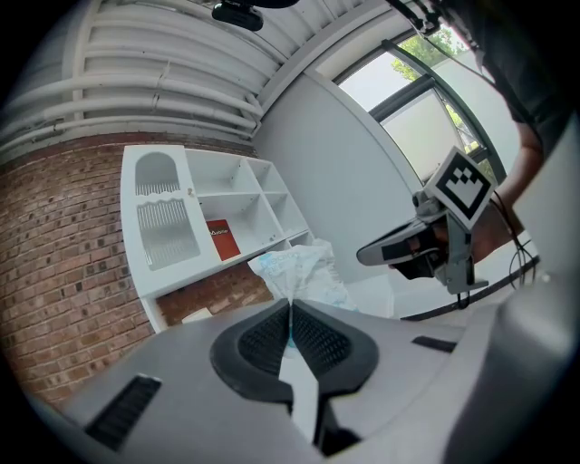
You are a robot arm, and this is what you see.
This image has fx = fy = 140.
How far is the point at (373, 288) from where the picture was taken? About 73.1 centimetres.
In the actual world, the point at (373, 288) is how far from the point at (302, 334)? About 86.5 centimetres.
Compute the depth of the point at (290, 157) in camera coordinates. About 136.4 centimetres.
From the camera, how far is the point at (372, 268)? About 110.8 centimetres.
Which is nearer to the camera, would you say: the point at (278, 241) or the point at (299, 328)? The point at (299, 328).
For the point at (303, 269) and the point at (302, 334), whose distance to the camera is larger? The point at (303, 269).
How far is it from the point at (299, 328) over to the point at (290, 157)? About 154.4 centimetres.
